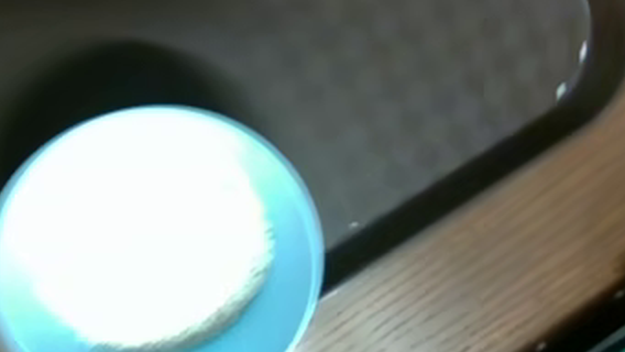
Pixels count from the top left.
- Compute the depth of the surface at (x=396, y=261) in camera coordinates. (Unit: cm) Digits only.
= 28
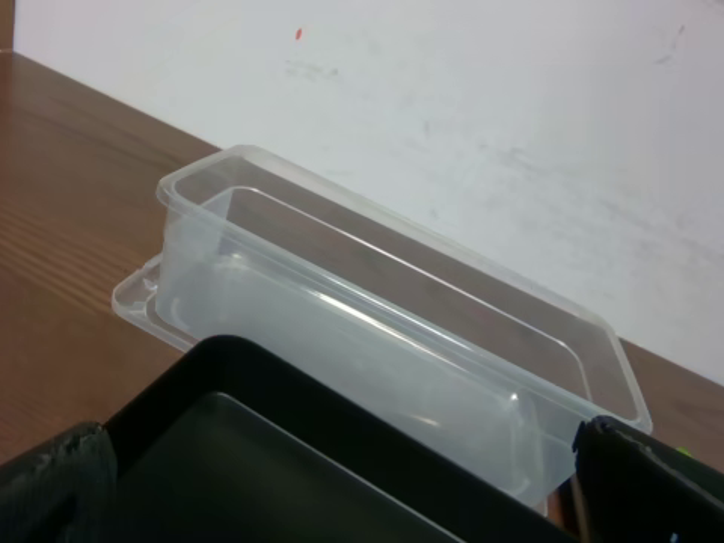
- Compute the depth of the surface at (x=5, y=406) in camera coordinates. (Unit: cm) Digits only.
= 24
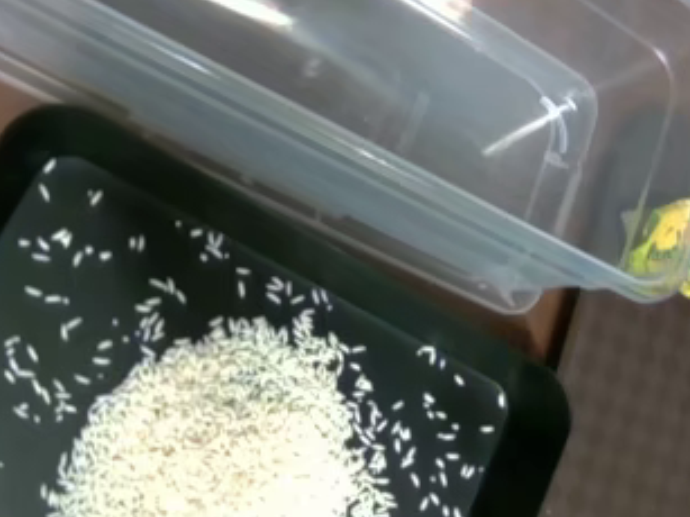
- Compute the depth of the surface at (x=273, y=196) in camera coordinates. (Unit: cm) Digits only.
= 34
